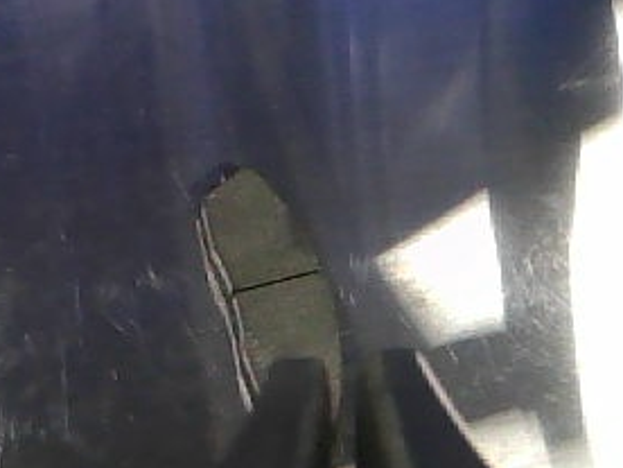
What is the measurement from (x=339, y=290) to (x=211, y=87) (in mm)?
103

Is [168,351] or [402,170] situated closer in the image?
[168,351]

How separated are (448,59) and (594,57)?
66mm

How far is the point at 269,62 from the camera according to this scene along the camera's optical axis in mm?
449

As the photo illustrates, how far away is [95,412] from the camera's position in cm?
35.5

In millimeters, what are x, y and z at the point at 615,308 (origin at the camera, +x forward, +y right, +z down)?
(400, 109, 27)

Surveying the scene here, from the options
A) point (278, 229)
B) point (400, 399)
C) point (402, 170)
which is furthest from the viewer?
point (402, 170)

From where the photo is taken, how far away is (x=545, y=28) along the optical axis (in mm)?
481

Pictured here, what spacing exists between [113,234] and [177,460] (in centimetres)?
8.6

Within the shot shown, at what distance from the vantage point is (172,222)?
1.311 feet

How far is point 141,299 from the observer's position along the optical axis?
38.0cm

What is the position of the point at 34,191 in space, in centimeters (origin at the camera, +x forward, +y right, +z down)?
(40.0, -9.9, -1.6)

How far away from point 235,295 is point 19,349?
0.07 m

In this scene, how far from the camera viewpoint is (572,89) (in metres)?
0.46

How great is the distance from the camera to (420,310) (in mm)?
391

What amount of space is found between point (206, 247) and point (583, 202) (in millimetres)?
147

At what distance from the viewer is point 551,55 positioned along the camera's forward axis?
18.59 inches

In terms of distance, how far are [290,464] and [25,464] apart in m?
0.27

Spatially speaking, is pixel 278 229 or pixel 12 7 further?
pixel 12 7

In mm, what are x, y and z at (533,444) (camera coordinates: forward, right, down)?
(367, 72, 68)

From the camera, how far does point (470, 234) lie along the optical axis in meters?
0.41

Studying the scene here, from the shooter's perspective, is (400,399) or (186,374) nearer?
(400,399)

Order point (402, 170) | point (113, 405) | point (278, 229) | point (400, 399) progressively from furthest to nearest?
point (402, 170) → point (278, 229) → point (113, 405) → point (400, 399)
